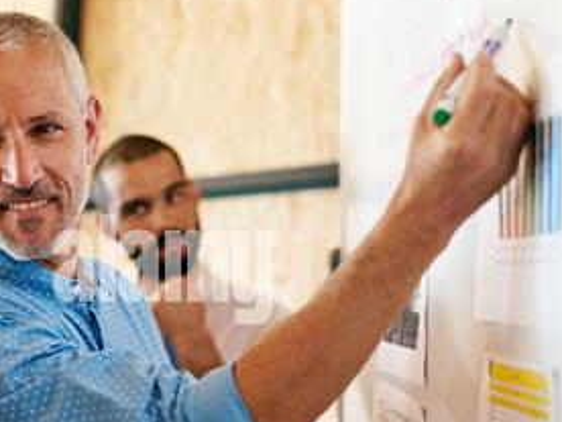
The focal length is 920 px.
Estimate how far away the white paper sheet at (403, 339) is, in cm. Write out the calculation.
Opposite edges: (425, 275), (422, 387)
Actual size ≈ 11.6 cm
Apparent size = √((425 − 422)² + (387 − 275)²) = 112 px
Depth = focal length × actual size / apparent size = 920 × 11.6 / 112 = 95.3 cm
